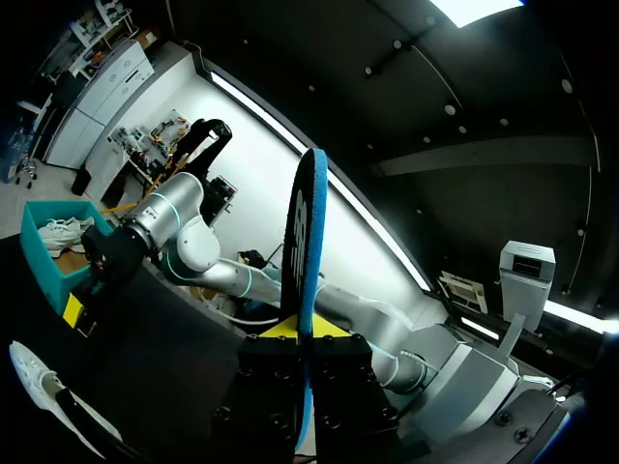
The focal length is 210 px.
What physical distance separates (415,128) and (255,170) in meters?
2.315

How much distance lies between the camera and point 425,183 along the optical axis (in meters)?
2.657

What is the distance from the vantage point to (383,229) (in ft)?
11.150

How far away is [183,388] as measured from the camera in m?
0.381

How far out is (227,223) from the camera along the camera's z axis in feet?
9.377

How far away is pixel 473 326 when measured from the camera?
109.13 inches

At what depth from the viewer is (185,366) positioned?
0.468 meters

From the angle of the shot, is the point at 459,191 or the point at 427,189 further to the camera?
the point at 427,189

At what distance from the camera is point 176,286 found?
33.33 inches

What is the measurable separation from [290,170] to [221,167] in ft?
3.536

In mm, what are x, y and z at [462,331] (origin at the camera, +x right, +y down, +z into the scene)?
(3481, 2118, 3249)

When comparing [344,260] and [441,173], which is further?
[344,260]

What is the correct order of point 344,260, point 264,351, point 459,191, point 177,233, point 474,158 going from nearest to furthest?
point 264,351, point 177,233, point 474,158, point 459,191, point 344,260

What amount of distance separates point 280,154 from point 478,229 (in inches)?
131.21

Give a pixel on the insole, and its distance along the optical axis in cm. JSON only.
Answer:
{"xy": [308, 251], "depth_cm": 9.2}

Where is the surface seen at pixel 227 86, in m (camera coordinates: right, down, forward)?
(-1.213, -2.278, 2.298)

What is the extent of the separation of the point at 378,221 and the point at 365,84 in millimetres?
2184

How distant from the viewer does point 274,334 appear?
8.7 cm
